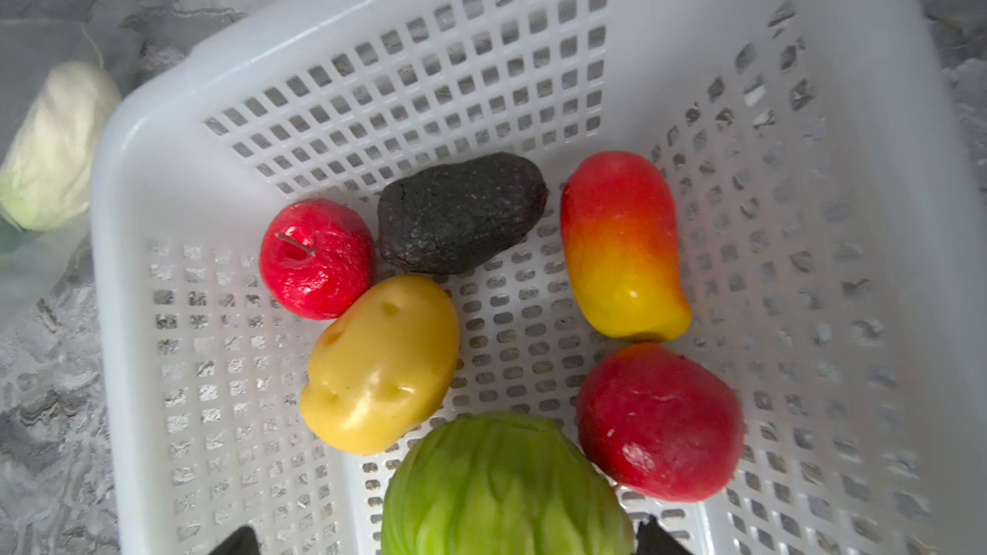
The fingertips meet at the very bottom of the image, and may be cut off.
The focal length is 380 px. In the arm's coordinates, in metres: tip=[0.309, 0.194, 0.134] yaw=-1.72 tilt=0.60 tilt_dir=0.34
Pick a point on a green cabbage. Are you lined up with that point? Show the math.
Green cabbage: pixel (507, 537)
Where the gripper would land if it went straight down: (472, 502)
Gap right in the image: about 0.012 m
Gap up in the image: about -0.007 m
Image right, in the arm's axes = (cos(yaw), sin(yaw)) = (cos(-1.72), sin(-1.72)) = (-0.149, -0.989)
Image up, in the arm's axes = (-sin(yaw), cos(yaw)) = (0.989, -0.149)
Move = gap right * image right + gap up * image up = 0.012 * (-0.149, -0.989) + (-0.007) * (0.989, -0.149) = (-0.009, -0.011) m
Goal = tip + move = (0.309, 0.194) + (-0.009, -0.011) = (0.300, 0.183) m
Distance to move = sqrt((-0.009)^2 + (-0.011)^2) = 0.014 m
Lined up (within 0.02 m)? 0.014 < 0.02, so yes
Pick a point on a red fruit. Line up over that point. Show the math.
Red fruit: pixel (659, 412)
Where the gripper would land if it went straight down: (472, 502)
Gap right in the image: about 0.061 m
Gap up in the image: about 0.025 m
Image right, in the arm's axes = (cos(yaw), sin(yaw)) = (cos(-1.72), sin(-1.72)) = (-0.149, -0.989)
Image up, in the arm's axes = (-sin(yaw), cos(yaw)) = (0.989, -0.149)
Move = gap right * image right + gap up * image up = 0.061 * (-0.149, -0.989) + 0.025 * (0.989, -0.149) = (0.016, -0.064) m
Goal = tip + move = (0.309, 0.194) + (0.016, -0.064) = (0.325, 0.130) m
Distance to move = sqrt(0.016^2 + (-0.064)^2) = 0.066 m
Lined up to begin with (within 0.02 m)? 0.066 >= 0.02, so no
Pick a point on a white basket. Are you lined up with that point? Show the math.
White basket: pixel (783, 109)
Where the gripper would land if it went straight down: (472, 502)
Gap right in the image: about 0.092 m
Gap up in the image: about 0.110 m
Image right, in the arm's axes = (cos(yaw), sin(yaw)) = (cos(-1.72), sin(-1.72)) = (-0.149, -0.989)
Image up, in the arm's axes = (-sin(yaw), cos(yaw)) = (0.989, -0.149)
Move = gap right * image right + gap up * image up = 0.092 * (-0.149, -0.989) + 0.110 * (0.989, -0.149) = (0.095, -0.107) m
Goal = tip + move = (0.309, 0.194) + (0.095, -0.107) = (0.404, 0.087) m
Distance to move = sqrt(0.095^2 + (-0.107)^2) = 0.143 m
Lined up (within 0.02 m)? 0.143 >= 0.02, so no
